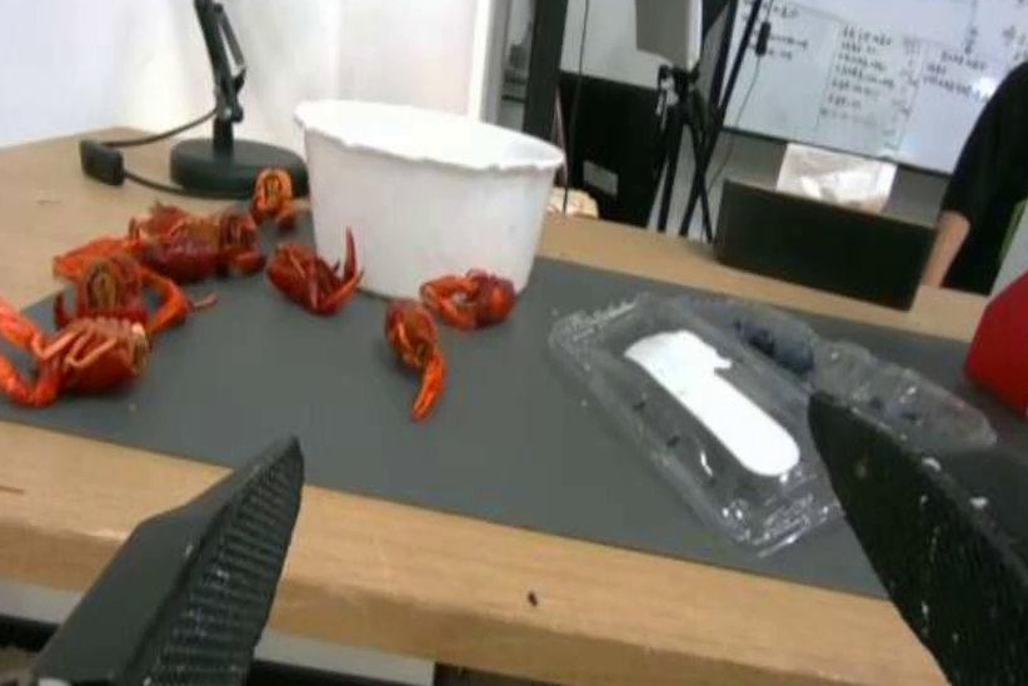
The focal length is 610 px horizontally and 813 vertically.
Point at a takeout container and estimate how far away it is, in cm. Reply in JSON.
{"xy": [437, 192], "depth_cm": 42.9}
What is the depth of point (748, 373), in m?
0.38
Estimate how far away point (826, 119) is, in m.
2.41
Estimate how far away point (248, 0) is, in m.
0.78
